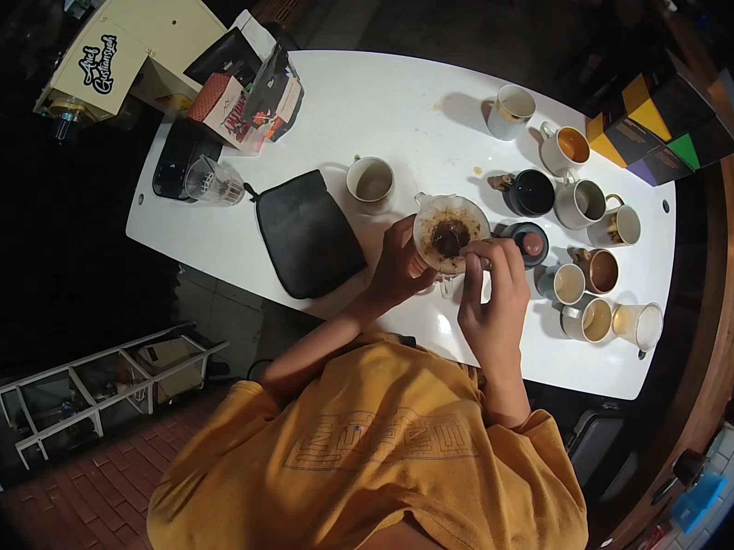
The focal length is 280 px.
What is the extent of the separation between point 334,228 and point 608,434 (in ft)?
3.08

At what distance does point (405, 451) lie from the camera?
215mm

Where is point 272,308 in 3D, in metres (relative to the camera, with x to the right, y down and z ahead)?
(-0.526, 0.187, 1.507)

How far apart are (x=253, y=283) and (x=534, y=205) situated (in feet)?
1.81

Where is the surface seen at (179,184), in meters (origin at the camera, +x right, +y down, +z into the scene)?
(-0.442, -0.214, 0.531)

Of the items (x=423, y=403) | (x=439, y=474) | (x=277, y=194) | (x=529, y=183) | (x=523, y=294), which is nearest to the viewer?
(x=439, y=474)

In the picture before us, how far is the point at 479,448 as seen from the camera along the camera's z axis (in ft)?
0.73

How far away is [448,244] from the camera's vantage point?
0.36m

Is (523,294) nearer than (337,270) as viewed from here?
Yes

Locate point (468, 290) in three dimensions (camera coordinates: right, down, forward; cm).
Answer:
(9.7, 1.5, 25.8)

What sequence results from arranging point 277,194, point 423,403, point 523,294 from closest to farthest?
point 523,294, point 423,403, point 277,194

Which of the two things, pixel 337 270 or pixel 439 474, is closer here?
pixel 439 474

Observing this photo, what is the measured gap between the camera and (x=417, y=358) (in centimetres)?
39.0

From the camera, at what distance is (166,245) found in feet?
1.95

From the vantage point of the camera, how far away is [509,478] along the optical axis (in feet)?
0.61

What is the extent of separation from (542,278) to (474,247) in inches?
11.36

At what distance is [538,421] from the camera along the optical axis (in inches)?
11.87

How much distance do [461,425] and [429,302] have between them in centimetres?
25.3

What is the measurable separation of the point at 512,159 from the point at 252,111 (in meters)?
0.49

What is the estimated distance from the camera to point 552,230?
1.519 feet

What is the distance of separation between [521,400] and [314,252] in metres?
0.42

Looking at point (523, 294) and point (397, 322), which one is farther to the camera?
point (397, 322)

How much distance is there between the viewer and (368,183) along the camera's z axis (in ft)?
1.62
